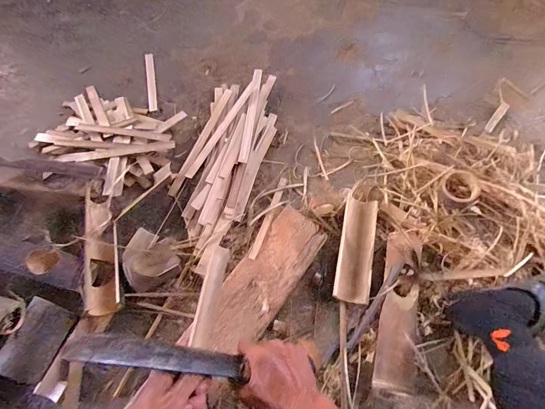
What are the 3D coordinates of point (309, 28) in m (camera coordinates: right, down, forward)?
(0.125, -0.590, 1.065)

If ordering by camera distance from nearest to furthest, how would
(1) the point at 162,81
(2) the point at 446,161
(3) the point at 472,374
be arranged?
(3) the point at 472,374 < (2) the point at 446,161 < (1) the point at 162,81

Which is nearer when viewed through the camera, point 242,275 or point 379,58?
point 242,275

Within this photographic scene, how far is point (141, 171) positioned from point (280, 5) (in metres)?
0.818

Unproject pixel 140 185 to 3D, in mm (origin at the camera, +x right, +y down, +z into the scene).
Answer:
(-328, -46, 788)

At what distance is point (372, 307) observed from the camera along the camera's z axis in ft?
2.139

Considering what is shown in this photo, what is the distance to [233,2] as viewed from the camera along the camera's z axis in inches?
46.52

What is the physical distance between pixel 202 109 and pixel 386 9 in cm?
73.3

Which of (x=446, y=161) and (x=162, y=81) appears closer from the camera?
(x=446, y=161)

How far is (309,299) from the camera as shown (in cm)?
66.4

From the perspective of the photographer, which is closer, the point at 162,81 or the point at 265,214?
the point at 265,214

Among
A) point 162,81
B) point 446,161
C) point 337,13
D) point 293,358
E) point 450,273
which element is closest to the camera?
point 293,358

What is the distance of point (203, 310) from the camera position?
0.440 meters

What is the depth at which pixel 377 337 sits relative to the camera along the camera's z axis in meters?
0.629

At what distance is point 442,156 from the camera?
2.591 ft

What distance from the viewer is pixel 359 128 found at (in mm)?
879

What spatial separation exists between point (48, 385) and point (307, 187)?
0.661m

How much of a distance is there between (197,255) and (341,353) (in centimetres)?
35.5

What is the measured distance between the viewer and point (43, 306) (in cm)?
59.0

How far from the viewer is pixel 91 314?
1.999 ft

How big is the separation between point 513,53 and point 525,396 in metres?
1.018

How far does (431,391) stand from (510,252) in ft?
1.097

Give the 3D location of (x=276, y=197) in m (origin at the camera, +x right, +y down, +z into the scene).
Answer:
(0.010, -0.016, 0.773)
